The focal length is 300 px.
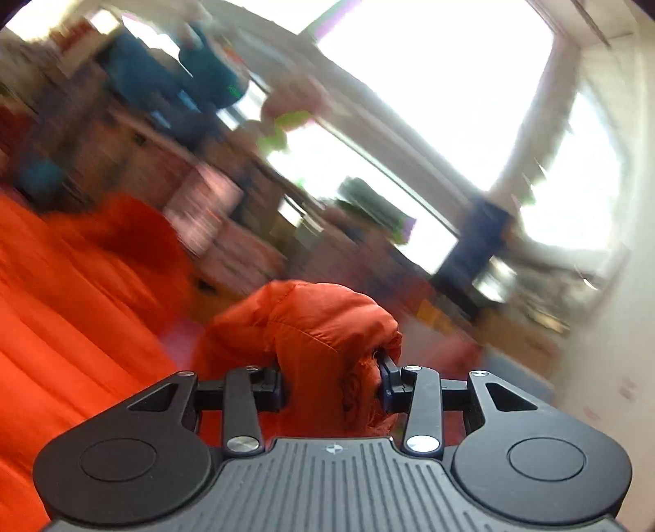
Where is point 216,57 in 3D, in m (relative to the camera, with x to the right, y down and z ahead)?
(-0.212, -0.407, 0.414)

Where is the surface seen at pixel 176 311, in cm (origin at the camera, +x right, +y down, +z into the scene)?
(-19.2, 3.5, 34.0)

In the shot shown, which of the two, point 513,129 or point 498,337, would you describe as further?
point 513,129

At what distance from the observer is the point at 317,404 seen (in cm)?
10.7

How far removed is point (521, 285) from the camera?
58.7cm

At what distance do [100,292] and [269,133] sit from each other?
0.427 metres

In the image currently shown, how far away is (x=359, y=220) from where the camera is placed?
22.44 inches

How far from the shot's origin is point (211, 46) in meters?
0.408

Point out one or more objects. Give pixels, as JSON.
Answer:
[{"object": "raised sleeve", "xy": [319, 340]}]

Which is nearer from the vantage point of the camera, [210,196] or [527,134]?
[210,196]

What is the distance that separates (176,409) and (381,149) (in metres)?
0.735

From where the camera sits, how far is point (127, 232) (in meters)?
0.333

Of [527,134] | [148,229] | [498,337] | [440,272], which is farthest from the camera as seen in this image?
[527,134]

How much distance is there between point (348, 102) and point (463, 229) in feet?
1.285

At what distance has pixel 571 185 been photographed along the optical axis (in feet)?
2.102

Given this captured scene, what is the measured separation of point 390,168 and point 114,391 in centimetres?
70.9

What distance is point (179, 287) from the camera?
33.9 centimetres

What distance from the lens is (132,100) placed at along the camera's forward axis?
0.403 m
